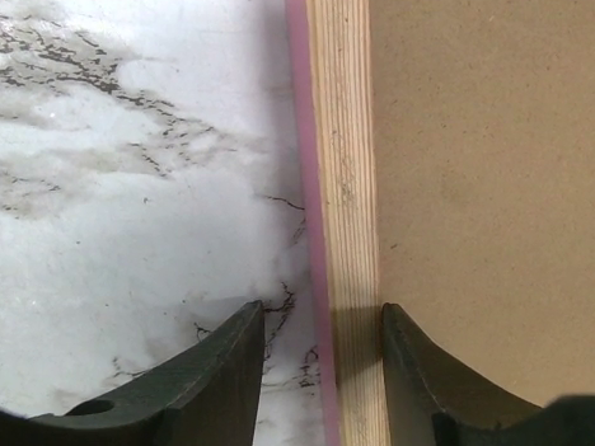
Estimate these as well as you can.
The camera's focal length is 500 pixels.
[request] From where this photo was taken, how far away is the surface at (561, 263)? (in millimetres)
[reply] roughly 161 millimetres
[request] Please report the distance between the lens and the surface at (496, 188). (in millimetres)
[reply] roughly 147 millimetres
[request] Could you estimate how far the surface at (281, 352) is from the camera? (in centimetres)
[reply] roughly 15.9 centimetres
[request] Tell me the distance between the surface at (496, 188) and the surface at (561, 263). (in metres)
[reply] roughly 0.041 metres
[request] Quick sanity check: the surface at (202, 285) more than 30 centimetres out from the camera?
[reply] no
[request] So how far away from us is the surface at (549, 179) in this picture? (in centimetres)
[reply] roughly 15.1 centimetres
